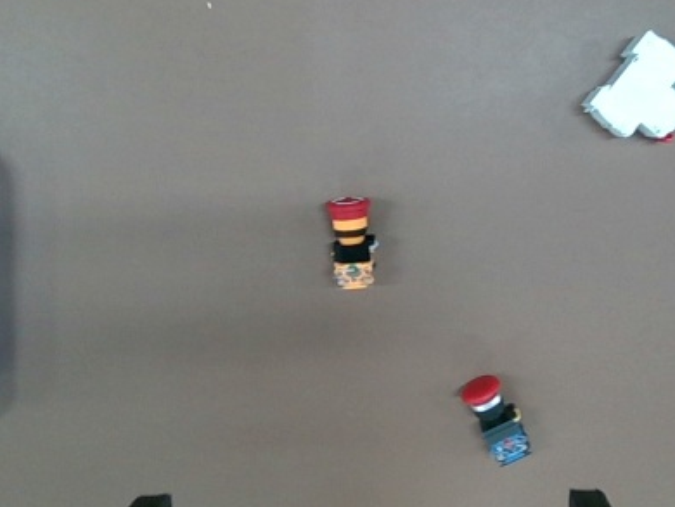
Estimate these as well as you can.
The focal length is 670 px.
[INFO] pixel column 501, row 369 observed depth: 612 mm
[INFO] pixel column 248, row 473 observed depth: 666 mm
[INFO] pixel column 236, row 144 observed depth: 604 mm
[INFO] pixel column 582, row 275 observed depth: 585 mm
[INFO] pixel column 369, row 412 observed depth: 637 mm
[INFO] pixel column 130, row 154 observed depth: 619 mm
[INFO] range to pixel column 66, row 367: 668 mm
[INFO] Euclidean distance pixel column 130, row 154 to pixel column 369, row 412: 321 mm
